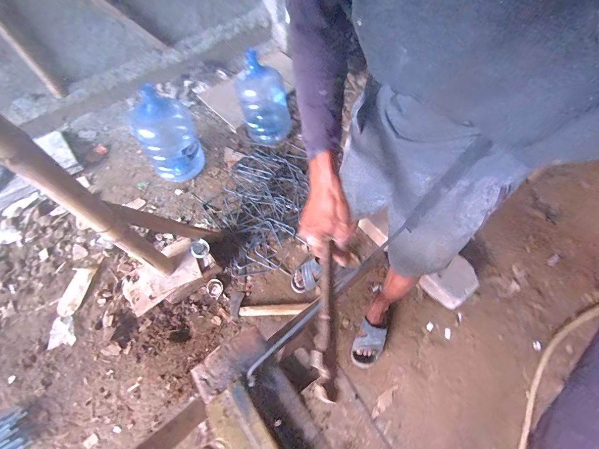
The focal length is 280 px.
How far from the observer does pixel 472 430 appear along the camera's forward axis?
1104mm

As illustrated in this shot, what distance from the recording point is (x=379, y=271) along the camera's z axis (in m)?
1.25

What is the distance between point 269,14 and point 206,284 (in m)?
2.14

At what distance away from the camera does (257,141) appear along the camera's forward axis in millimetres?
1788

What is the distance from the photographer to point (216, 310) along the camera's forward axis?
4.074 ft

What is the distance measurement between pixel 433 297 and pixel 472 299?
0.23 metres

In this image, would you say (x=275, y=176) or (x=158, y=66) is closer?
(x=275, y=176)

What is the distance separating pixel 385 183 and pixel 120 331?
1199mm

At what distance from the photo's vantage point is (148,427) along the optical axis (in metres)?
1.01

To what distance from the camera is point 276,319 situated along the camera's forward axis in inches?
47.26

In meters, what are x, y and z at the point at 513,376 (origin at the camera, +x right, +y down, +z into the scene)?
(0.929, 0.659, 1.213)

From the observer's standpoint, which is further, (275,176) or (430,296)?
(275,176)

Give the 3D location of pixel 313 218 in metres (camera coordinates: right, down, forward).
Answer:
(0.020, -0.008, 0.415)

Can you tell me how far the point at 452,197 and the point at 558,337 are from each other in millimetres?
1298

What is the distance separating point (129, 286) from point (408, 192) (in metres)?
1.20

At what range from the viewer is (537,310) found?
4.449 ft

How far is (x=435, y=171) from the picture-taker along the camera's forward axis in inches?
18.57

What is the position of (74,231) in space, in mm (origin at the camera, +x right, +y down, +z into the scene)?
(-1195, 38, 1471)

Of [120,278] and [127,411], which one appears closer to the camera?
[127,411]

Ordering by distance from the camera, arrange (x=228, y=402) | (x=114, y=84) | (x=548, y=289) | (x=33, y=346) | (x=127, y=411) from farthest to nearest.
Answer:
(x=114, y=84) → (x=548, y=289) → (x=33, y=346) → (x=127, y=411) → (x=228, y=402)

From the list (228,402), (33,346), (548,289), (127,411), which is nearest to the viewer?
(228,402)

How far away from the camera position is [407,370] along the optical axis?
3.849 feet

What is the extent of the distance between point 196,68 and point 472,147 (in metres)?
2.13
